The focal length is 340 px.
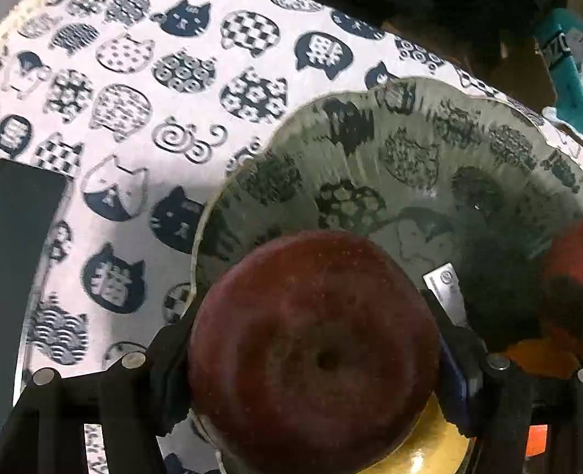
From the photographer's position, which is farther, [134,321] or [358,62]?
[358,62]

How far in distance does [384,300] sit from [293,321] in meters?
0.024

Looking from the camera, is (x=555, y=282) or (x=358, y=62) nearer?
(x=555, y=282)

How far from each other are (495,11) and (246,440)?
566 mm

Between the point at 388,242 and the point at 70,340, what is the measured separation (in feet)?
0.601

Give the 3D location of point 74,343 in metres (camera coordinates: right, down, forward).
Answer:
(-0.115, 0.059, 0.144)

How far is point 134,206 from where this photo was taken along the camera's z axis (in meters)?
0.170

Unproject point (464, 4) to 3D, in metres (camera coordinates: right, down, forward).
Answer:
(0.264, -0.354, 0.374)

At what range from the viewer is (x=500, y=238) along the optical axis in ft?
0.609

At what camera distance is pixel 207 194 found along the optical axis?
17.9 centimetres

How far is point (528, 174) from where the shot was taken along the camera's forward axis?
18.7 centimetres

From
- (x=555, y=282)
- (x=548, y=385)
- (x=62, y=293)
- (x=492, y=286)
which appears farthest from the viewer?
(x=492, y=286)

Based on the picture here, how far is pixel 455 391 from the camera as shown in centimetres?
7.2

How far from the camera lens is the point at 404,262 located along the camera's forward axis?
17.9 centimetres

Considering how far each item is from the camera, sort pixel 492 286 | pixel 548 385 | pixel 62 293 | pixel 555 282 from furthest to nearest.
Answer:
pixel 492 286, pixel 62 293, pixel 555 282, pixel 548 385

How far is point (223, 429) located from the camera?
0.235ft

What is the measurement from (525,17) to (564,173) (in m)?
0.337

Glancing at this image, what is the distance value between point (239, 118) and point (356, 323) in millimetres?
149

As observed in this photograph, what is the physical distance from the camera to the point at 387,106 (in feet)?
0.621

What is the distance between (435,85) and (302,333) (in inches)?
7.67

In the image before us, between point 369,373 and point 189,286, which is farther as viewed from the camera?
point 189,286

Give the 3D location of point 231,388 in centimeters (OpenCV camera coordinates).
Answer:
(-1.4, 3.5, 7.2)

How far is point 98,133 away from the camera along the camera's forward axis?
0.572 ft
